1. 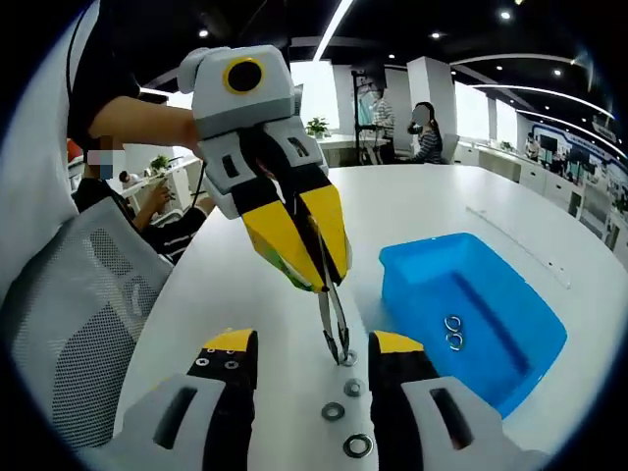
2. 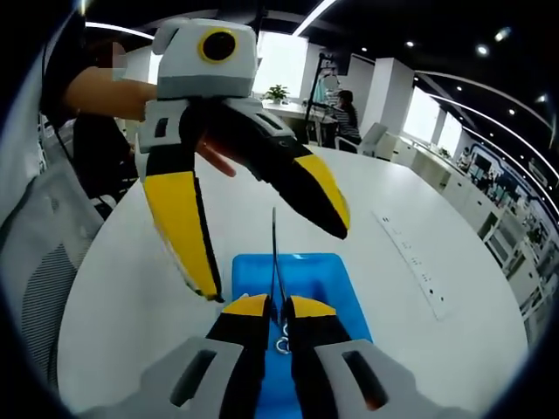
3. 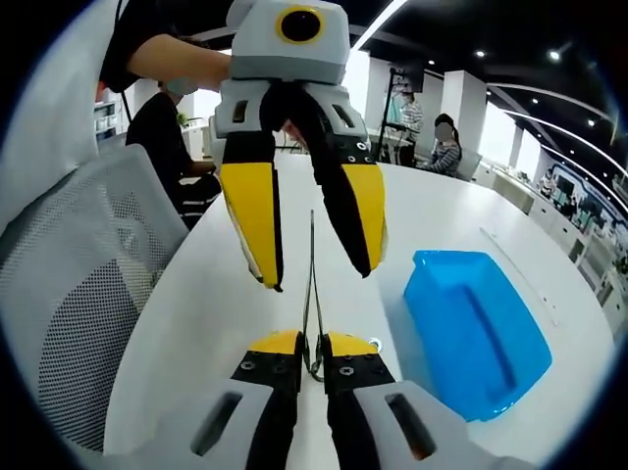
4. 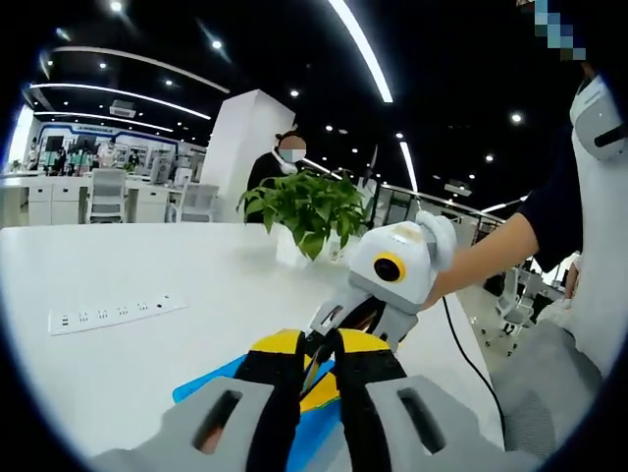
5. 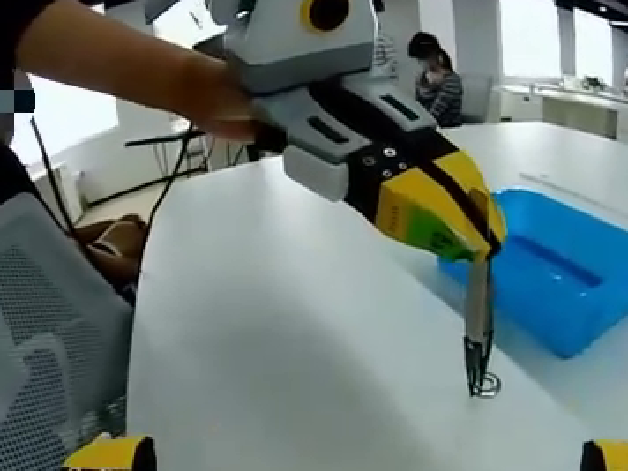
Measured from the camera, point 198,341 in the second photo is 5.3 cm away.
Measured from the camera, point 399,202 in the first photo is 40.6 cm away.
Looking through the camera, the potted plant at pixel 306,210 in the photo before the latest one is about 56.7 cm away.
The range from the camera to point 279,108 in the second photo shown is 203.8 cm.
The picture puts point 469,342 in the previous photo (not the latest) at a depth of 36.1 cm.
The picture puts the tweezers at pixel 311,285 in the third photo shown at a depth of 20.8 cm.
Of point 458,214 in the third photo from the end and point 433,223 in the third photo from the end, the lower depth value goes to point 433,223 in the third photo from the end.
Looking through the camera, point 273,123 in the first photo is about 13.8 cm away.
